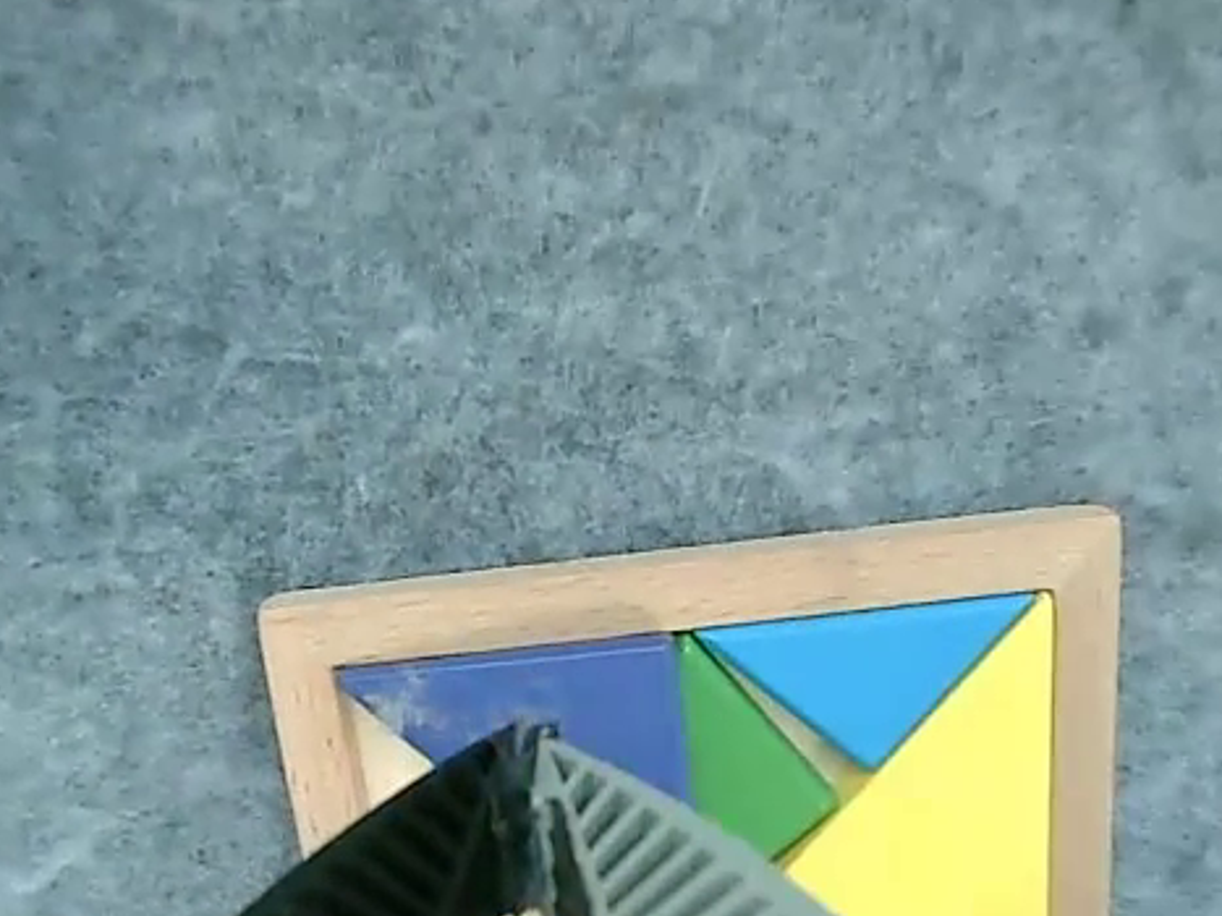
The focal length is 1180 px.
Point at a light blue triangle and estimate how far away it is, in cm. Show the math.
Pixel: (862, 673)
Endpoints: (865, 610), (882, 761)
Size in pixels = √((882 - 865)² + (761 - 610)²) = 152 px
Actual size ≈ 2.3 cm
Depth = focal length · actual size / size in pixels = 1180 · 2.3 / 152 = 17.9 cm
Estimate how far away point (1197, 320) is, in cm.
16.4
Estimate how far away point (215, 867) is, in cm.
18.4
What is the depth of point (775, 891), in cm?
10.0
